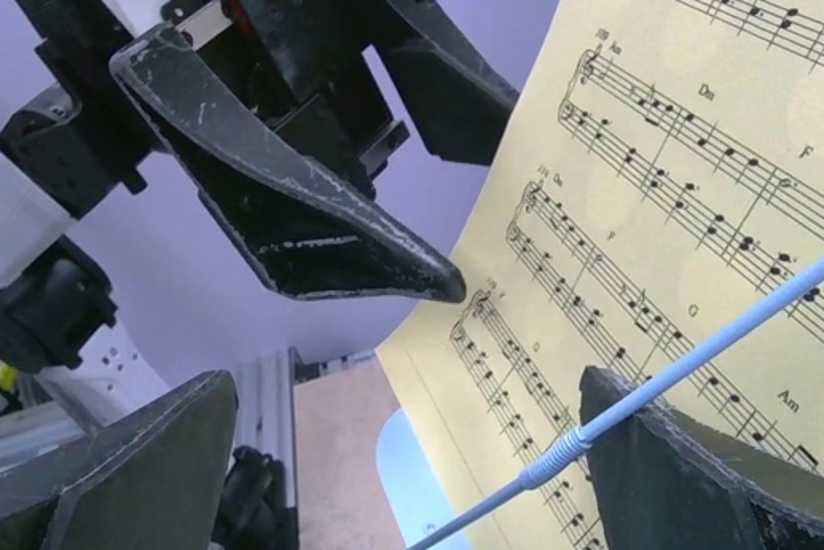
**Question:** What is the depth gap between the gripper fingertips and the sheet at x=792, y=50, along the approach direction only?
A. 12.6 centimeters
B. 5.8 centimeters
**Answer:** B

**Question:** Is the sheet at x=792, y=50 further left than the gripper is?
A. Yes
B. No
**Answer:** B

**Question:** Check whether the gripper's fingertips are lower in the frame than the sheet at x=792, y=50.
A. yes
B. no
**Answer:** A

